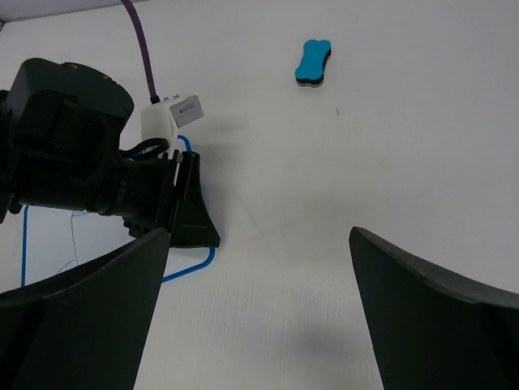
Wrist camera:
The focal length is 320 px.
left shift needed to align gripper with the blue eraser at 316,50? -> no
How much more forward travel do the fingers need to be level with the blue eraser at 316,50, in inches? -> 14.9 in
